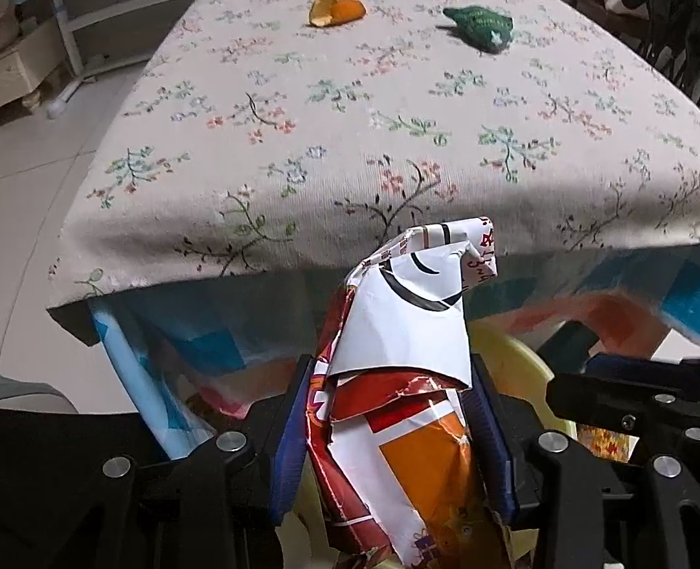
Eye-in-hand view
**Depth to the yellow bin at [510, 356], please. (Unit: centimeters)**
~32.0 cm

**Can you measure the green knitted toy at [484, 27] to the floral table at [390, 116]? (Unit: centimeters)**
~15.2 cm

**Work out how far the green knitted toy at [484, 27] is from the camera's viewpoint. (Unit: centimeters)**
~25.9 cm

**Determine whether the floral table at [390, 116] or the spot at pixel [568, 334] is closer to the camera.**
the floral table at [390, 116]

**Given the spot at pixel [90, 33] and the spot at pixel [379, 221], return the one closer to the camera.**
the spot at pixel [379, 221]

